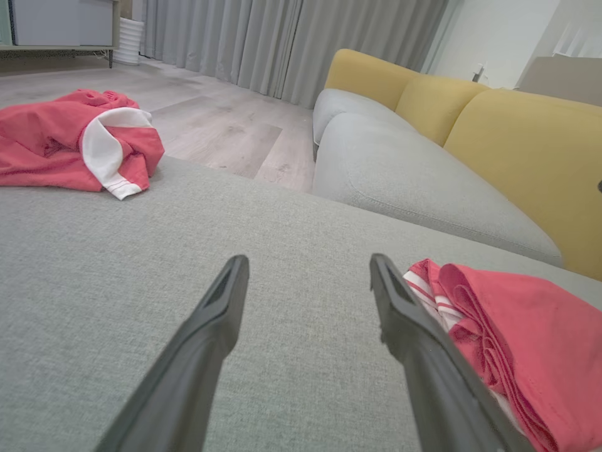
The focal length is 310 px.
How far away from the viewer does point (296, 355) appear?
192 mm

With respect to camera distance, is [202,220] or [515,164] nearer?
[202,220]

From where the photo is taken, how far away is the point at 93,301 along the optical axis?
190 mm

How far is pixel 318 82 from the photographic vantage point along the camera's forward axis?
134.67 inches

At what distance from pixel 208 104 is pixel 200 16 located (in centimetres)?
160.0

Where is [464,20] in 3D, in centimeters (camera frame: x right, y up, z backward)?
(136.7, 171.6, -253.5)

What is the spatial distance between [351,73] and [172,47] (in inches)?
81.53

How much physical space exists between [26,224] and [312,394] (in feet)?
0.82

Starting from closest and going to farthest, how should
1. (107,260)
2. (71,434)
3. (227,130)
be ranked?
1. (71,434)
2. (107,260)
3. (227,130)

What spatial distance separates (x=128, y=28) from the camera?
102.25 inches

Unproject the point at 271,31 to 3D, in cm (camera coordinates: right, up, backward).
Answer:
(-30.8, 202.1, -324.5)

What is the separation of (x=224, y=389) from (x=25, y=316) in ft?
0.40

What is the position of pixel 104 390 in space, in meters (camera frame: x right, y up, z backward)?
(-0.100, -0.083, -0.150)

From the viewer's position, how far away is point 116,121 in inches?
12.55

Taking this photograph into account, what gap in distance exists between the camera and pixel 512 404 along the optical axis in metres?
0.17

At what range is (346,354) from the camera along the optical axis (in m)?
0.20

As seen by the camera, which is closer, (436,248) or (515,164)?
(436,248)

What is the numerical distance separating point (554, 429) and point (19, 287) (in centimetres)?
31.5

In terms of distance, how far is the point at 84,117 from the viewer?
302 mm

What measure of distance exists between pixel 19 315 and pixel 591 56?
2.30 m

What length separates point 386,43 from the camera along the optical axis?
10.551 ft

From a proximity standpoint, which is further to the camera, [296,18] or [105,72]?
[296,18]

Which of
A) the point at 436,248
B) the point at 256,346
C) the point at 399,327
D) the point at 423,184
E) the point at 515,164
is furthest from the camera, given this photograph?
the point at 515,164
